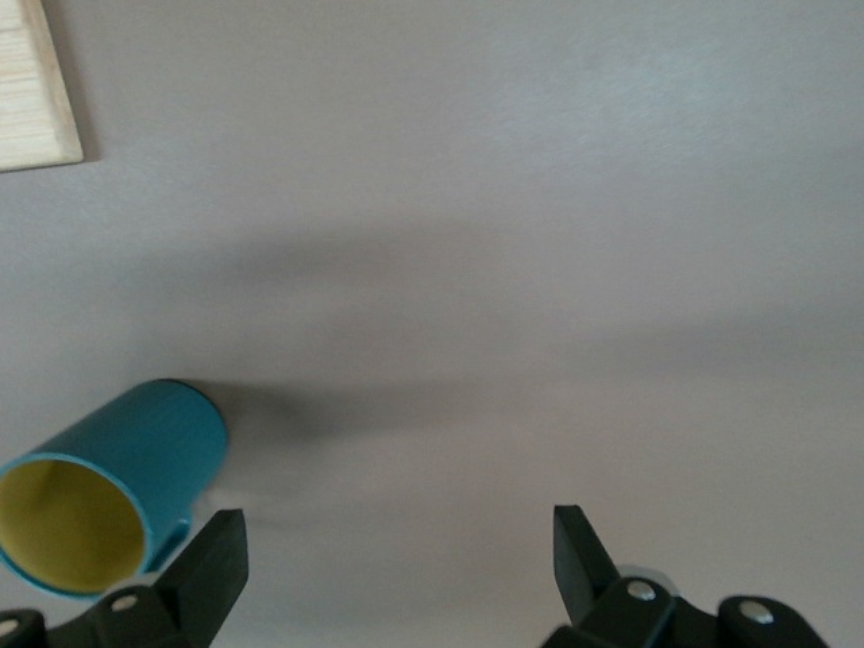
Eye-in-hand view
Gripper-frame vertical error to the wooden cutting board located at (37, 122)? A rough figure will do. 15 cm up
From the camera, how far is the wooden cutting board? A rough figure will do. ~27 cm
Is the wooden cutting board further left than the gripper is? Yes
